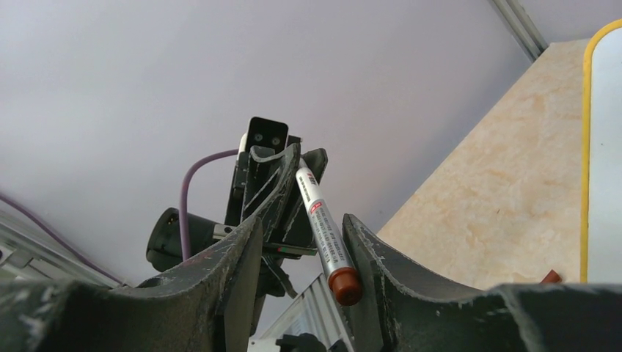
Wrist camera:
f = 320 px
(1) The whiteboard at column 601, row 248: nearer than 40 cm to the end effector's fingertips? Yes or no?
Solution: yes
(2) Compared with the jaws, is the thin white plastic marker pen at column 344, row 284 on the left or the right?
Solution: right
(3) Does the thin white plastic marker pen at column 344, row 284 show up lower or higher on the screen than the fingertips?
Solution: lower
